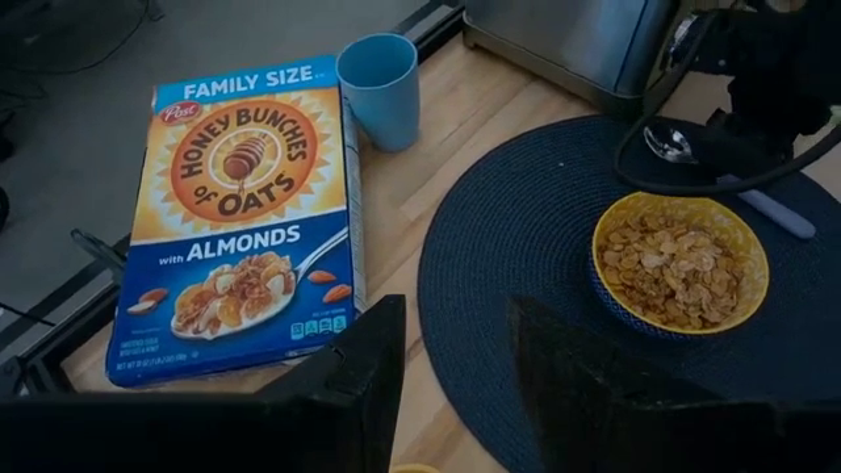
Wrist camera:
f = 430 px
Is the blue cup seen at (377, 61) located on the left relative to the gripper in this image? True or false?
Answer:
True.
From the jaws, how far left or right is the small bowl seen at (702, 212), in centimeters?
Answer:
Best guess: 21.3 centimeters right.
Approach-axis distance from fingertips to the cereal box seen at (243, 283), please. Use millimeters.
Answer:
Close to 225 millimeters.
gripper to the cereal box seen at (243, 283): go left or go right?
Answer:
From what I can see, left.
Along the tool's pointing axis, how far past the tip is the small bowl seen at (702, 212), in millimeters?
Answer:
It's 231 millimeters.
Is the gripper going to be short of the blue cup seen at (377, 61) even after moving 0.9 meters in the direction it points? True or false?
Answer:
False.
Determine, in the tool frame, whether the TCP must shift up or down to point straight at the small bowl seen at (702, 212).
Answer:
In the gripper's frame, the vertical direction toward the small bowl seen at (702, 212) is down.
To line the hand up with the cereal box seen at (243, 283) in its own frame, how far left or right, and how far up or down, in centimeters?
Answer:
It's 16.2 centimeters left and 10.0 centimeters down in the gripper's frame.
